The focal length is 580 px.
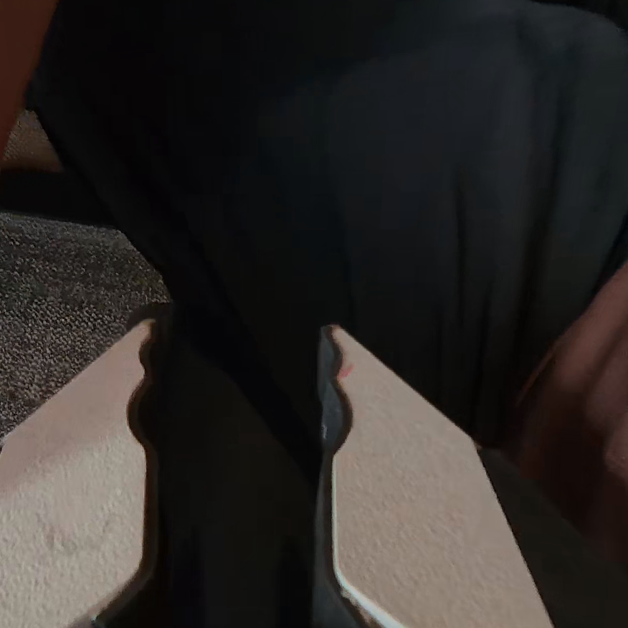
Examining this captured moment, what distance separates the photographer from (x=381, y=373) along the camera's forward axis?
113 mm

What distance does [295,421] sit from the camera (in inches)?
7.77

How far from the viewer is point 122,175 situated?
0.753ft

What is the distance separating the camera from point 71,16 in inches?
9.36

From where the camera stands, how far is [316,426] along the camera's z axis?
0.614ft

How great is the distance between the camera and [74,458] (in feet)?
0.277

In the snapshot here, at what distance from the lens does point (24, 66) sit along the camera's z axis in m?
0.124
